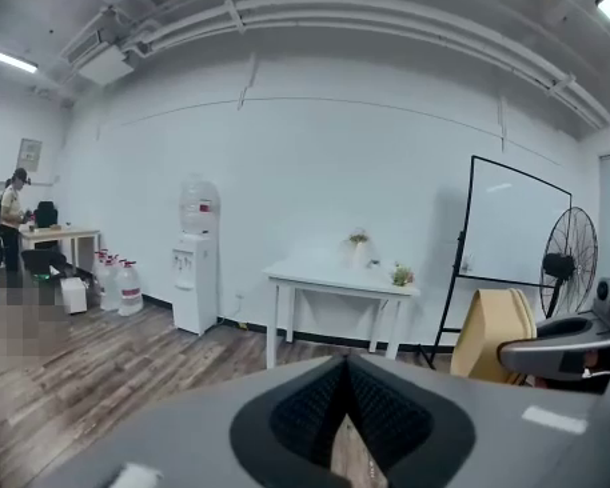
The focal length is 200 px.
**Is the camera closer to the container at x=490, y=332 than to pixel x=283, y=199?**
yes

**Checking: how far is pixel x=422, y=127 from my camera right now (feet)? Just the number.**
4.8

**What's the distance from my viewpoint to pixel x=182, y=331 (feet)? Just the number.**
5.6

